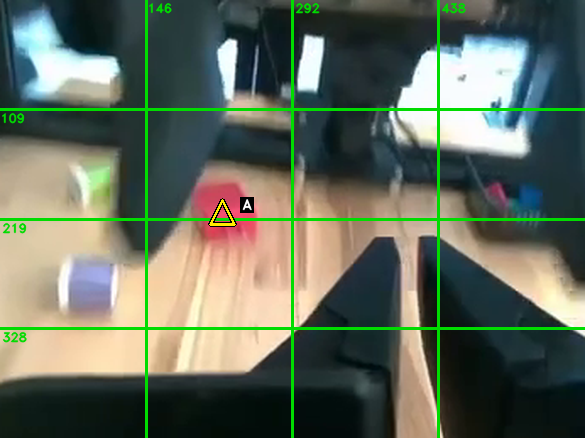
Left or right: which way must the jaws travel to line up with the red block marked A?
left
